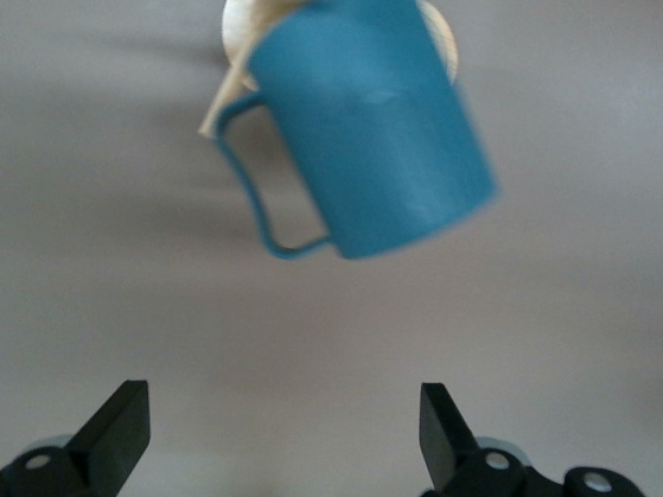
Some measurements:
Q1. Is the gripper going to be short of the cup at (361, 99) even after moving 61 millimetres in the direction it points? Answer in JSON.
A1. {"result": false}

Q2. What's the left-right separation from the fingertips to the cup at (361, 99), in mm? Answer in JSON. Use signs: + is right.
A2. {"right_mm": 28}

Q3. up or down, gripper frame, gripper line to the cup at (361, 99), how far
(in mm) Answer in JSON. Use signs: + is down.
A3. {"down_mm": -107}

